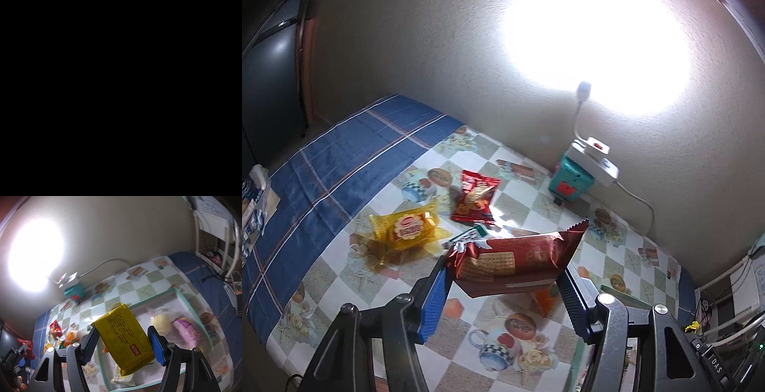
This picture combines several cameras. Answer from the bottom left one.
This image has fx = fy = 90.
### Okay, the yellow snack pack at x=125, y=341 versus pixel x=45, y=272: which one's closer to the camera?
The yellow snack pack at x=125, y=341.

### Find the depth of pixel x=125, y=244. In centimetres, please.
About 36.0cm.

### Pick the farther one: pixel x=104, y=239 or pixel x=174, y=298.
Pixel x=104, y=239.

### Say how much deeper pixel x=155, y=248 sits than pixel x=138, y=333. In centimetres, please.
About 29.0cm.

